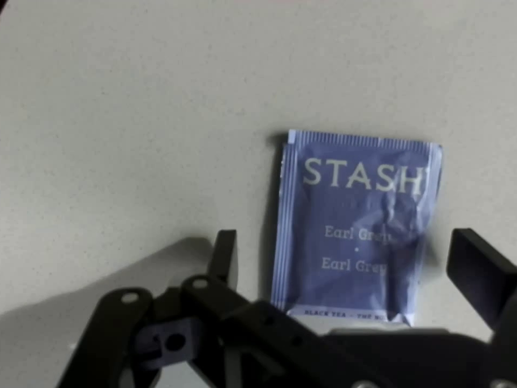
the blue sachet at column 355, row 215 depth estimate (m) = 0.16
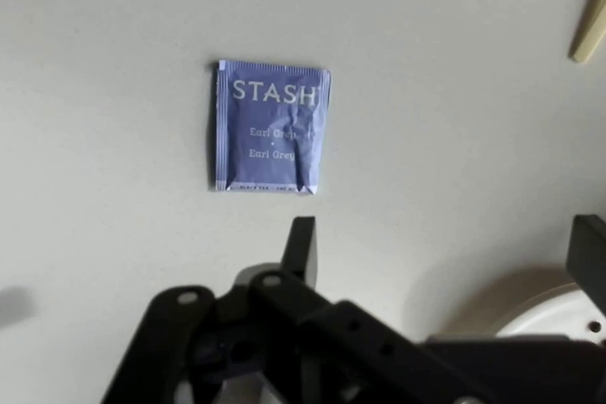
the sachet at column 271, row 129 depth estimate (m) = 0.28
